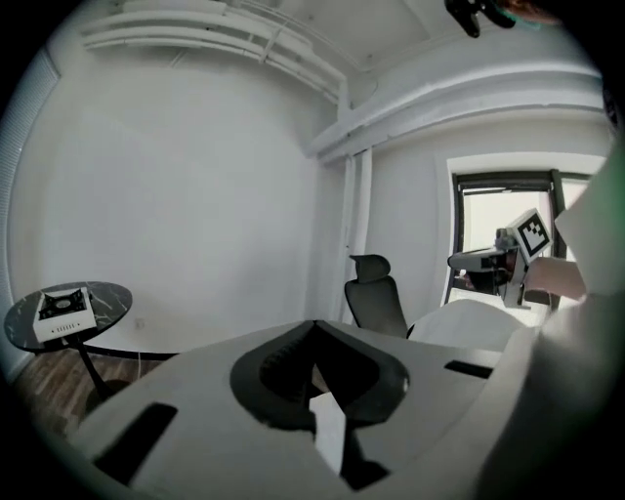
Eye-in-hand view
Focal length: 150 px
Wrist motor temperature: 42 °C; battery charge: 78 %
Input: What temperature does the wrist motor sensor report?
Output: 42 °C
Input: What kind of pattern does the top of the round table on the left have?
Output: Dark marble with pale veins
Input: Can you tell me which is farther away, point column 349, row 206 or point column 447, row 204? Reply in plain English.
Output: Out of point column 349, row 206 and point column 447, row 204, the one further from the camera is point column 349, row 206.
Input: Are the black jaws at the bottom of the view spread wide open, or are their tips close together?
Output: Tips close together
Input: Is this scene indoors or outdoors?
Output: Indoors
